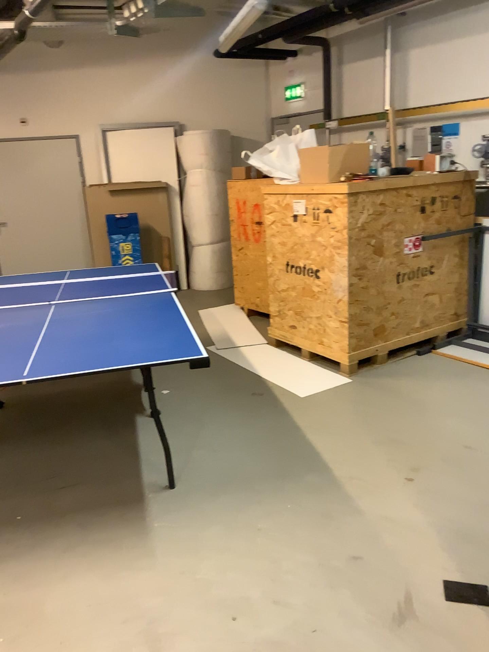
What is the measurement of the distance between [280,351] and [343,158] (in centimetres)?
165

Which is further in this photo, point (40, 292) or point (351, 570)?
point (40, 292)

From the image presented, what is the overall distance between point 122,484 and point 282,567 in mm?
1016

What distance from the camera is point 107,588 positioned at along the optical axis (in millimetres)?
2068

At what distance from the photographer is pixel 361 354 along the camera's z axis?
13.3 feet

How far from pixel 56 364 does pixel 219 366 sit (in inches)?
81.4

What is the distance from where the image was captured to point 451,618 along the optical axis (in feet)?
6.03

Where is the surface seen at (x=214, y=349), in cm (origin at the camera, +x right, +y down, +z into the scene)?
(-26, 26, 471)

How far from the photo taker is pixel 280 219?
14.3 ft

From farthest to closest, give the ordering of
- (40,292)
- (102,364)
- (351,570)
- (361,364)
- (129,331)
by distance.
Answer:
1. (361,364)
2. (40,292)
3. (129,331)
4. (102,364)
5. (351,570)

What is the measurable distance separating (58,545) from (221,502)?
74 centimetres

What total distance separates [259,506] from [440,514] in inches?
31.6

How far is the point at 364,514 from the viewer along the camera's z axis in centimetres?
241

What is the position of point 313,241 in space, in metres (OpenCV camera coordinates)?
(0.52, -0.57, 4.02)

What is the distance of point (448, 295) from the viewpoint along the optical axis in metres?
4.51

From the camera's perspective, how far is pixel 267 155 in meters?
4.33

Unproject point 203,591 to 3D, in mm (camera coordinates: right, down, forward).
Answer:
(-148, 1019, 2025)

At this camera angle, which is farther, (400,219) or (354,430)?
(400,219)

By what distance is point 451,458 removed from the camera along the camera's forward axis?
2805 millimetres

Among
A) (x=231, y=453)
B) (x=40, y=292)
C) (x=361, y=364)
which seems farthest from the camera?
(x=361, y=364)

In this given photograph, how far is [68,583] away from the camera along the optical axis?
210cm

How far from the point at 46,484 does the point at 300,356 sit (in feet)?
7.43

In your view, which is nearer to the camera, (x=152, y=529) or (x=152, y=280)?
(x=152, y=529)
